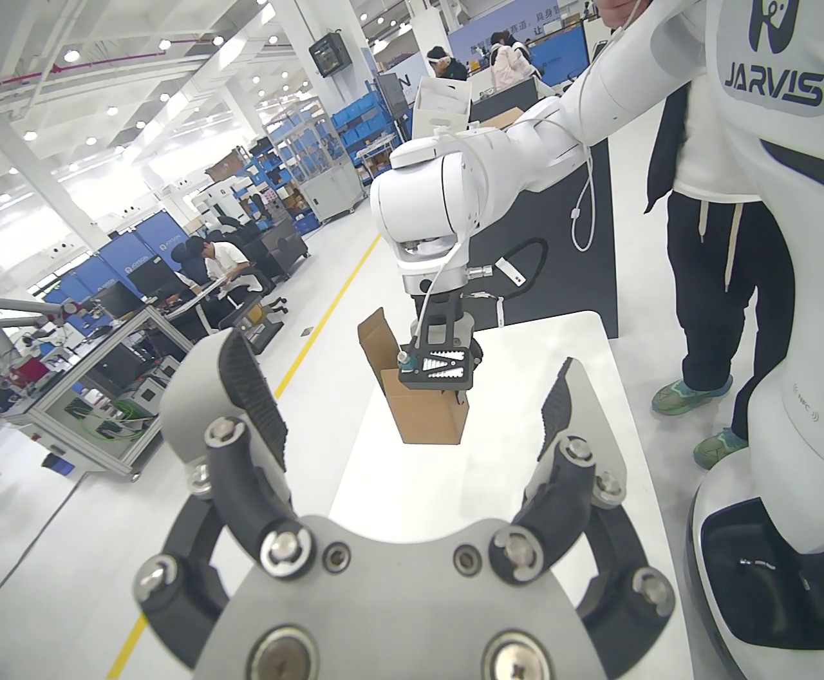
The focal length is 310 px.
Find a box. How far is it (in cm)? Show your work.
Position in the image: (441, 100)
Endpoints: (413, 107), (469, 110)
Size in the image = sqrt((469 - 413)^2 + (110 - 107)^2) = 56 px
Real size: about 21.6 cm
Depth = focal length * real size / size in the image = 310 * 21.6 / 56 = 119.6 cm
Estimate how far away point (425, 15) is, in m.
5.49
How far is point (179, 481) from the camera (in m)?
2.11
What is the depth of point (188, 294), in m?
2.88
